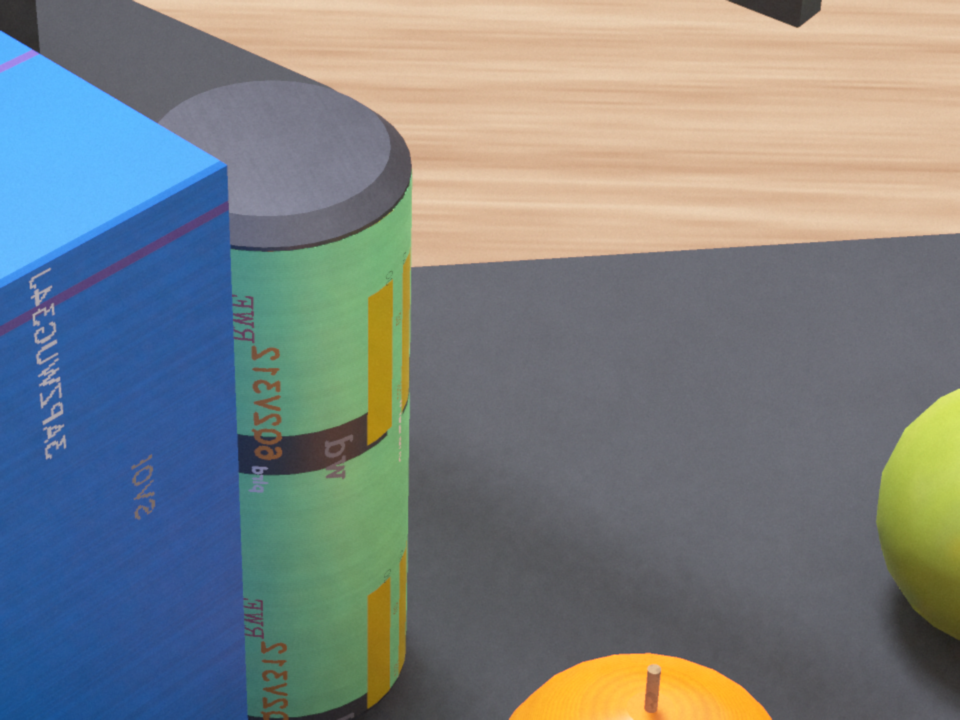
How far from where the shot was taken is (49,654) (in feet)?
1.481

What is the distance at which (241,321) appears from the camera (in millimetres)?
511

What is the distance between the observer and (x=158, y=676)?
477mm

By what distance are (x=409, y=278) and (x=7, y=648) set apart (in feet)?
0.413

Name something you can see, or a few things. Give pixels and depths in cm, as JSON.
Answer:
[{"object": "can", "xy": [317, 387], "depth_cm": 52.2}]

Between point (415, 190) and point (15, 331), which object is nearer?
point (15, 331)

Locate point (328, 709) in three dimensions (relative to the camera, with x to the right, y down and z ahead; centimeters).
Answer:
(-3.1, 7.2, 57.6)

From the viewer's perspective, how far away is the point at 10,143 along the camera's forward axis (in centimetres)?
43.1

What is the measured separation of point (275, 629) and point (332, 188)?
100 mm

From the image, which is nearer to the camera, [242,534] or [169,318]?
[169,318]

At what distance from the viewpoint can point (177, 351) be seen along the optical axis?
441 mm

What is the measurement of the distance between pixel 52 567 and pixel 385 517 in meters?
0.125

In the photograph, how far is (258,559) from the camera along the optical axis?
1.796 feet

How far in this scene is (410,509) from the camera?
0.641 metres

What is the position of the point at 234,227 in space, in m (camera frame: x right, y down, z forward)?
(-0.044, -0.024, 0.501)

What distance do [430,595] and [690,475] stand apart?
7.4cm

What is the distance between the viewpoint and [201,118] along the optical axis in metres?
0.525
